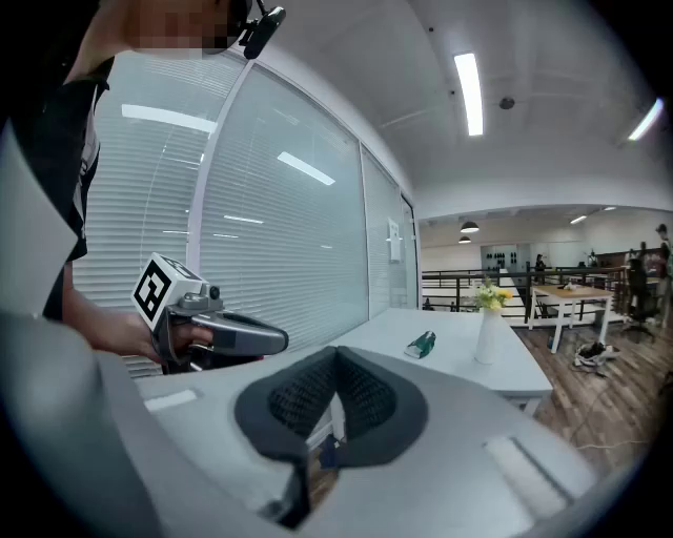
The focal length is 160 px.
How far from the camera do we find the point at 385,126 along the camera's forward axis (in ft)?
6.76

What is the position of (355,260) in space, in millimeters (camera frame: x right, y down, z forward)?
(137, -58, 1195)

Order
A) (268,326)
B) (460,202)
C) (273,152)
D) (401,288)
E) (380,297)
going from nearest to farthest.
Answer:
(268,326) < (273,152) < (380,297) < (401,288) < (460,202)

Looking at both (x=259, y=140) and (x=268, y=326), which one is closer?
(x=268, y=326)

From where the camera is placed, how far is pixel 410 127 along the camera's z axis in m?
2.15

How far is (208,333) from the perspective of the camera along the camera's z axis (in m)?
0.12

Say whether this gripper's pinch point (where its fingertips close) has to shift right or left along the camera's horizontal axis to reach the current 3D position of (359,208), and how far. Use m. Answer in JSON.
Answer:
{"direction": "right", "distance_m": 0.186}

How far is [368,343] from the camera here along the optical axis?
0.85 meters

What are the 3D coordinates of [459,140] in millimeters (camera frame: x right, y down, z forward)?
(2510, -2646, 2271)

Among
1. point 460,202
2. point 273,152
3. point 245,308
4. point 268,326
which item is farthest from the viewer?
point 460,202

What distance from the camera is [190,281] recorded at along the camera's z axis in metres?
0.16

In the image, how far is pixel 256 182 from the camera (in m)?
0.62

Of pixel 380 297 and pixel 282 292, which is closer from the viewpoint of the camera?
pixel 282 292

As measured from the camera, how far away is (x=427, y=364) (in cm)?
57.2

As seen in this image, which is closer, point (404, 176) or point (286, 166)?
point (286, 166)

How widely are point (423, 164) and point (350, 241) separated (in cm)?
333.0

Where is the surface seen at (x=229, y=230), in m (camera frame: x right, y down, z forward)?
(-0.418, -0.144, 0.539)

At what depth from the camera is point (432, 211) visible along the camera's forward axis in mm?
2934

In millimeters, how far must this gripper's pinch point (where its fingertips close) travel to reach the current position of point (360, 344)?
839

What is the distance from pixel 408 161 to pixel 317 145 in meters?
3.20

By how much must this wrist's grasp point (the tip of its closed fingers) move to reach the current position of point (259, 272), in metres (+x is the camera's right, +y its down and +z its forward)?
(-0.324, -0.032, 0.522)

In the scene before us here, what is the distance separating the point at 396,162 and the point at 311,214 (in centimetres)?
240.5

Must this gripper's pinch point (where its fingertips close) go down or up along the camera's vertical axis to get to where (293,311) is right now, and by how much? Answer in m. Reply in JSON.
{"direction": "down", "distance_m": 0.163}

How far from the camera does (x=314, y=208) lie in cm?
89.3

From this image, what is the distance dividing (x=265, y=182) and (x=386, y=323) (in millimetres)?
1208

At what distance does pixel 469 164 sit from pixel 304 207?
3689mm

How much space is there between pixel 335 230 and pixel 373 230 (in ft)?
1.83
